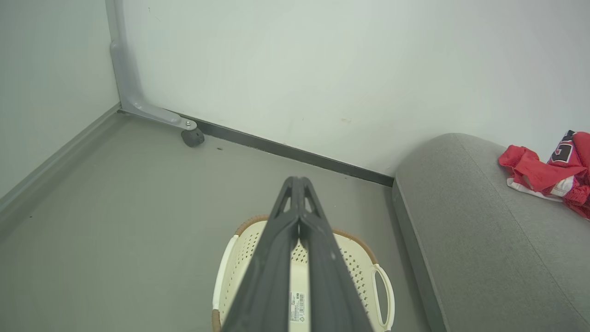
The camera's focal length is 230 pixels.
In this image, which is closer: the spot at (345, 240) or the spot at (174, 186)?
spot at (345, 240)
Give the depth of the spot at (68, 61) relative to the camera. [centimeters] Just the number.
40.7
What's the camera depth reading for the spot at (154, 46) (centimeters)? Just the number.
55.1
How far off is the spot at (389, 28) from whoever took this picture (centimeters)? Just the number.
51.0
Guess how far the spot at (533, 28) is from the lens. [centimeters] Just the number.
48.2
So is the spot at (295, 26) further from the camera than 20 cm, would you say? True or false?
true
